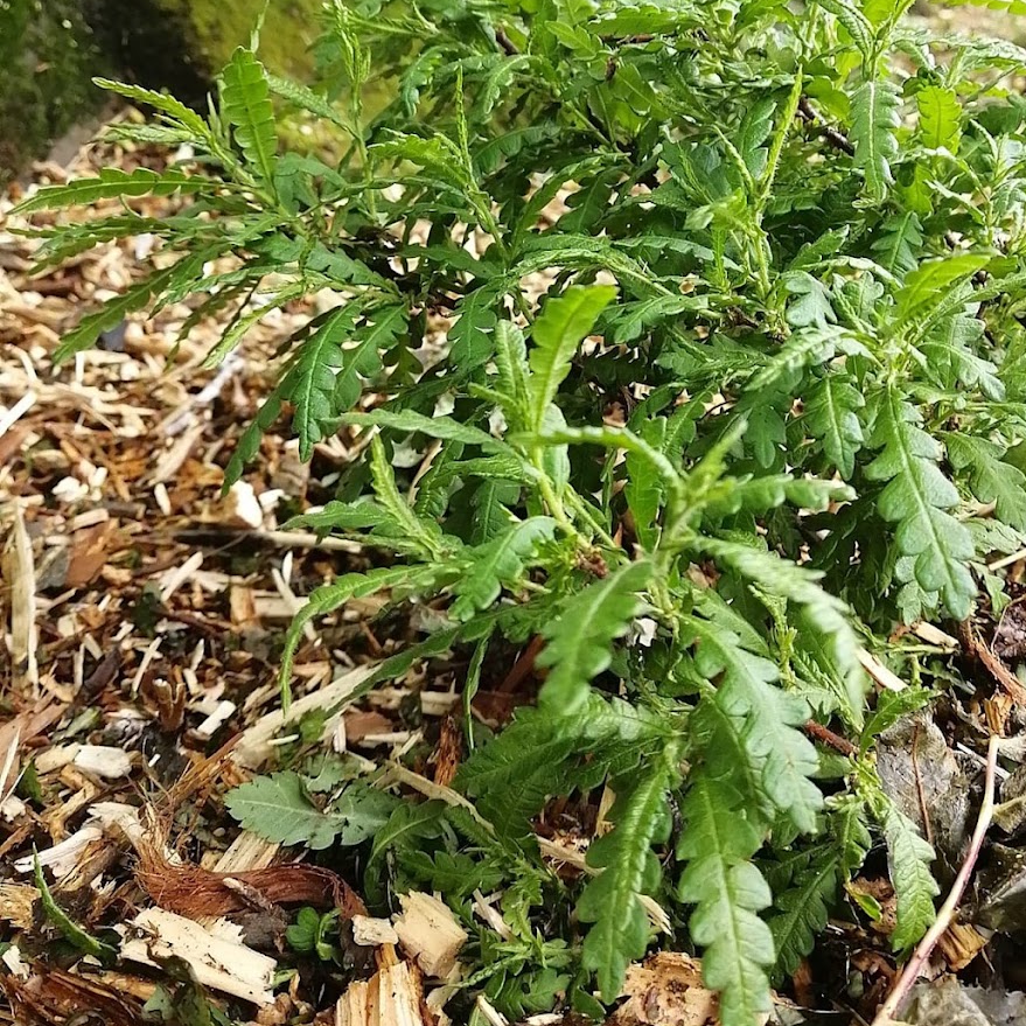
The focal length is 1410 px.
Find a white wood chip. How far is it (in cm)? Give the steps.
Location: (203, 954)
Endpoints: (130, 925), (273, 981)
Span in pixels = sqrt((273 - 130)**2 + (981 - 925)**2) = 154 px
Actual span ~ 5.0 cm
Distance from the camera = focal length * actual span / span in pixels = 1410 * 5.0 / 154 = 45.8 cm
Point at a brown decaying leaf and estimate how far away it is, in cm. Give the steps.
Location: (223, 886)
Endpoints: (138, 879), (358, 897)
Span in pixels = sqrt((358 - 138)**2 + (897 - 879)**2) = 221 px
Actual span ~ 7.5 cm
Distance from the camera = focal length * actual span / span in pixels = 1410 * 7.5 / 221 = 47.9 cm
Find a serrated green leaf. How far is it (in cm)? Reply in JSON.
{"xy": [728, 909], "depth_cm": 35.7}
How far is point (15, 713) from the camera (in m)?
0.571
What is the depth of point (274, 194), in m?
0.491
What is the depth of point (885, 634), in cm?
47.5
